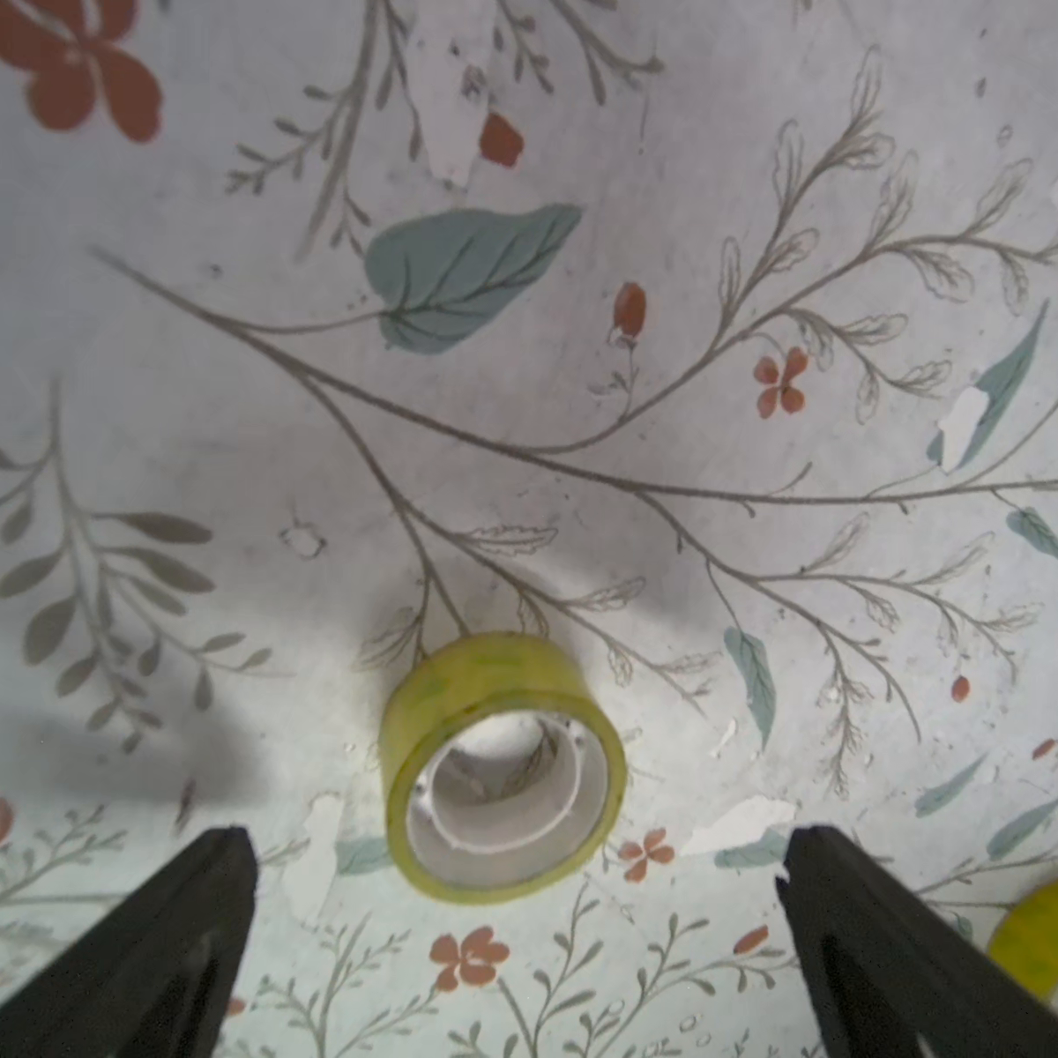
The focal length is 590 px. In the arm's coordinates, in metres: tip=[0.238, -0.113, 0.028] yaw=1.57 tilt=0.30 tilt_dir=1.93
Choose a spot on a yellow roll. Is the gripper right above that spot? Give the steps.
Yellow roll: at (504, 765)
Going straight down, the gripper lands at: (502, 750)
Offset right in the picture ≈ 0.000 m
Offset up in the picture ≈ -0.004 m
Picture right, in the arm's axes = (cos(yaw), sin(yaw)) = (cos(1.57), sin(1.57)) = (0.001, 1.000)
Picture up, in the arm's axes = (-sin(yaw), cos(yaw)) = (-1.000, 0.001)
Move = offset right × picture right + offset up × picture up = 0.000 × (0.001, 1.000) + (-0.004) × (-1.000, 0.001) = (0.004, 0.000) m
Target = tip + move = (0.238, -0.113) + (0.004, 0.000) = (0.242, -0.113) m
Length of the move = √(0.004² + 0.000²) = 0.004 m
Lined up (within 0.02 m)? 0.004 < 0.02, so yes
